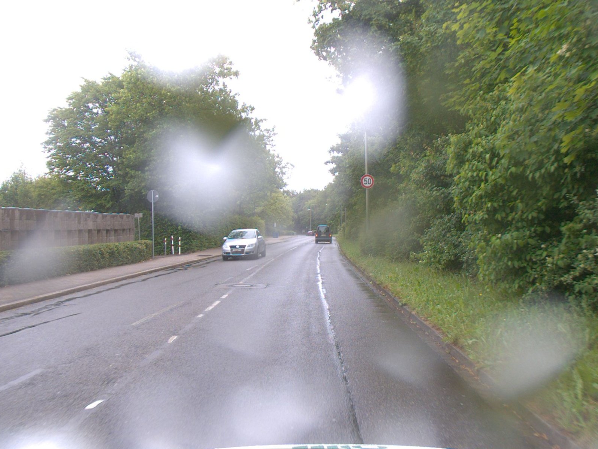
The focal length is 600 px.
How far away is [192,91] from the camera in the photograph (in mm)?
36797

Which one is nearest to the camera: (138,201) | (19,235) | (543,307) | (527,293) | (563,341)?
(563,341)

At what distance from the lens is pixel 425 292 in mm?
10969

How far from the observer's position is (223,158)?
4066 centimetres

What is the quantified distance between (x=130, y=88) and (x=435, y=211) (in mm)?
25896

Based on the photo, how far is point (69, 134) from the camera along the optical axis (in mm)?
39458

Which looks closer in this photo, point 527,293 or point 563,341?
point 563,341

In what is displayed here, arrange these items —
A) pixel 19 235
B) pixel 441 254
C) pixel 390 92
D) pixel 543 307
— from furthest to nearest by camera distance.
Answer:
pixel 19 235
pixel 390 92
pixel 441 254
pixel 543 307

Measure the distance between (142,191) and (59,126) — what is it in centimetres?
926

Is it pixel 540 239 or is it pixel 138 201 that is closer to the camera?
pixel 540 239

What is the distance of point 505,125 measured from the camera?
8526mm

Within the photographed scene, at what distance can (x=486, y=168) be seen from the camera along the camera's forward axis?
875 centimetres

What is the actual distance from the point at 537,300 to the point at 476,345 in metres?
2.25

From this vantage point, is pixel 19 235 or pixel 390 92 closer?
pixel 390 92

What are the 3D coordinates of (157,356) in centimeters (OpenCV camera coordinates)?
(-164, 146, 704)

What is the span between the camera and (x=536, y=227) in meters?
8.16

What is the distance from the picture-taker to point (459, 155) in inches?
367

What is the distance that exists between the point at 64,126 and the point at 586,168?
40.6m

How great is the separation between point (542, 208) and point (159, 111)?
32862 mm

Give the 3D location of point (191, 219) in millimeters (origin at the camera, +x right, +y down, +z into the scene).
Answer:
(-6606, -327, 37253)

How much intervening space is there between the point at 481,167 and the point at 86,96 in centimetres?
3653

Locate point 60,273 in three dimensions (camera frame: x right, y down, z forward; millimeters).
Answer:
(-7499, 1477, 19133)

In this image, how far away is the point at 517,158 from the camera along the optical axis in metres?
7.89
